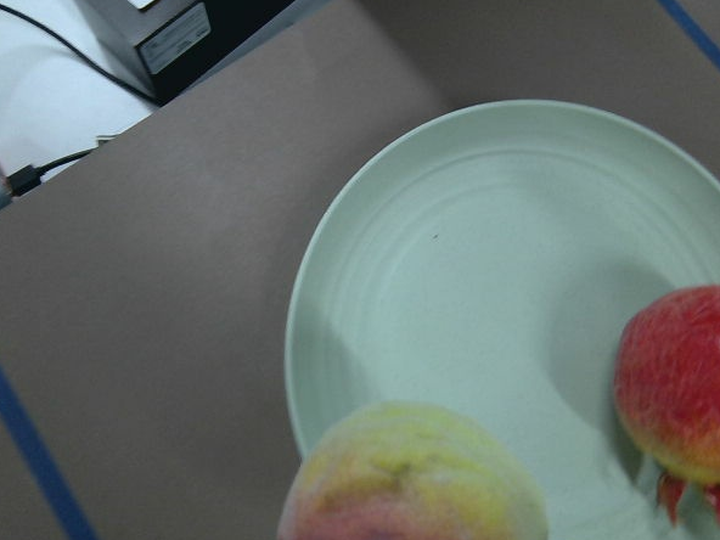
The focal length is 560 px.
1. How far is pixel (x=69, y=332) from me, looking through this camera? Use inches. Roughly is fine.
10 inches
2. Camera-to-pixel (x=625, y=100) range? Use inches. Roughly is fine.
12 inches
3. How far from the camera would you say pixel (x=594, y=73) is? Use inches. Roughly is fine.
12 inches
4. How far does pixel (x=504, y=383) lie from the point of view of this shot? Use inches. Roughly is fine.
10 inches
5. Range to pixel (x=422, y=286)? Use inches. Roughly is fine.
11 inches
